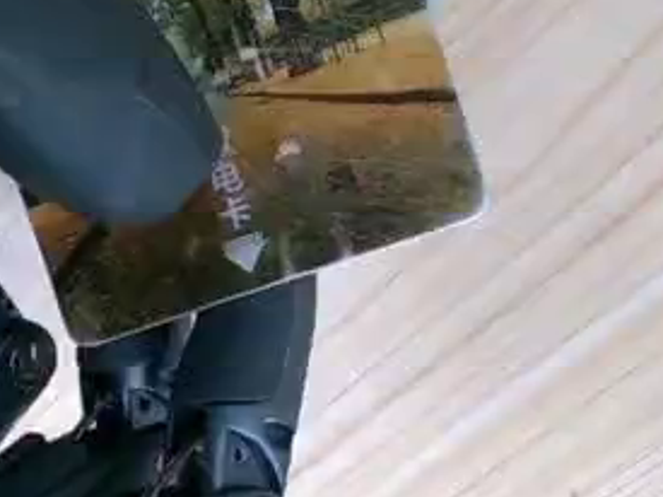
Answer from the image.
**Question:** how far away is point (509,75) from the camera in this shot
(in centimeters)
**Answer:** 15.4 centimeters from the camera.

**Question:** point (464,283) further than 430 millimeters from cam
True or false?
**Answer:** false

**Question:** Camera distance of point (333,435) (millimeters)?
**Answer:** Around 189 millimeters.

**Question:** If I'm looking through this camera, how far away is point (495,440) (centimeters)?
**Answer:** Depth: 19.3 centimeters.

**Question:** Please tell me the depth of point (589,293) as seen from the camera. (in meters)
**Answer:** I'd say 0.177 meters.

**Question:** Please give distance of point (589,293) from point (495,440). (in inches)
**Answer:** Looks like 1.3 inches.

